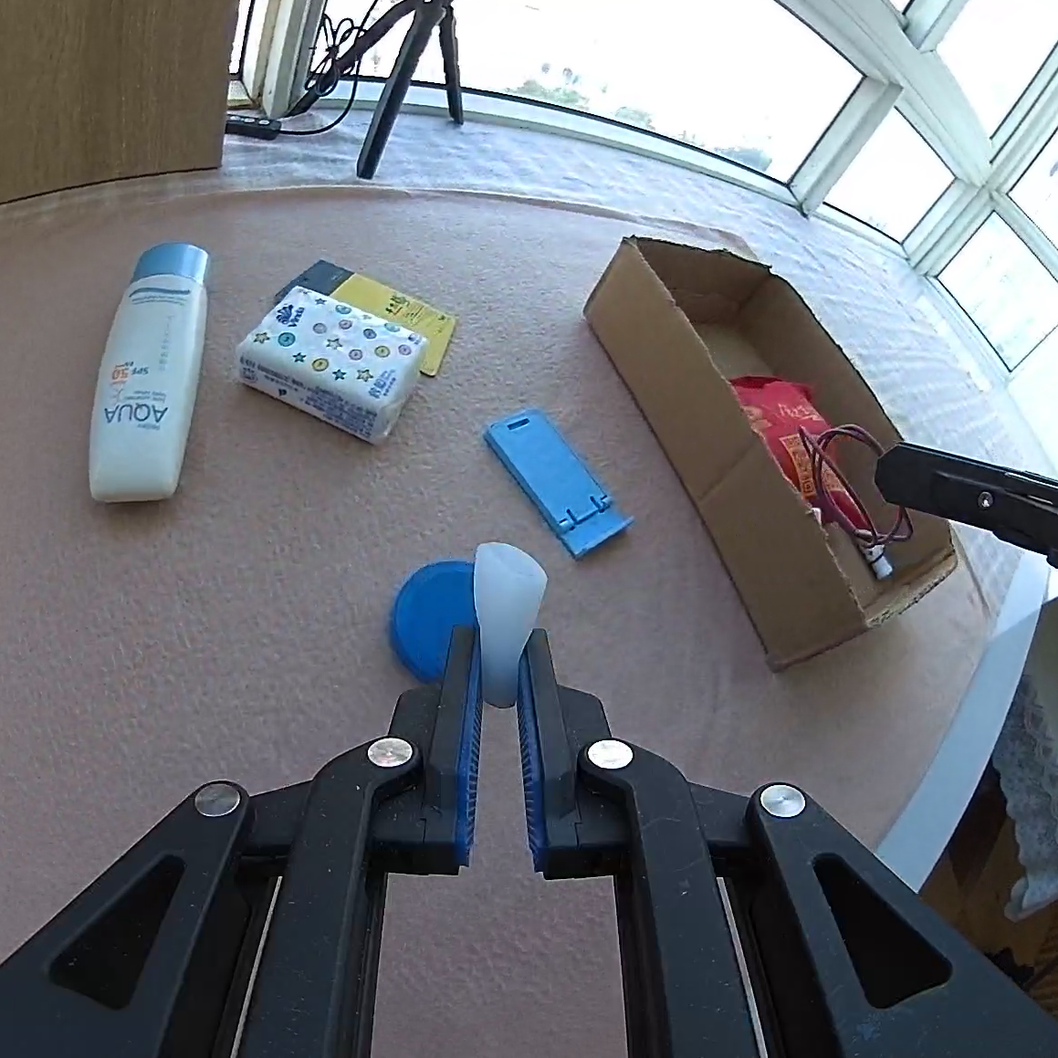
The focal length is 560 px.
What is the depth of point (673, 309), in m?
0.276
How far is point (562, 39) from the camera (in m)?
0.485
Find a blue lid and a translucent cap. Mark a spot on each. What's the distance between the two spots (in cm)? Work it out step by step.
Blue lid: pixel (427, 614), depth ~ 19.8 cm
Translucent cap: pixel (508, 600), depth ~ 11.3 cm
Offset in the image plane ~ 3.5 cm
Depth offset = 19.8 - 11.3 = 8.5 cm
Total distance = sqrt(offset in the image plane**2 + depth offset**2) = sqrt(3.5**2 + 8.5**2) = 9.2 cm
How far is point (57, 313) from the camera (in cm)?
21.8
